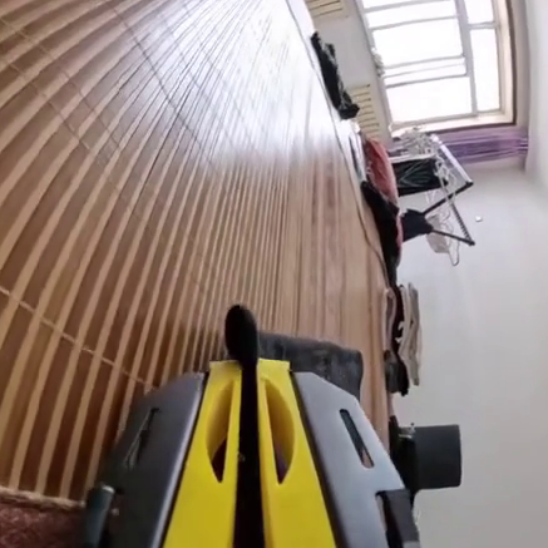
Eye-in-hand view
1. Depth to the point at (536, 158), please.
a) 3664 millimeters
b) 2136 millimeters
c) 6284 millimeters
a
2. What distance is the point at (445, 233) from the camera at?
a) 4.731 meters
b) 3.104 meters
b
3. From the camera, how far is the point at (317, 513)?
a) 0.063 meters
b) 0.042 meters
a
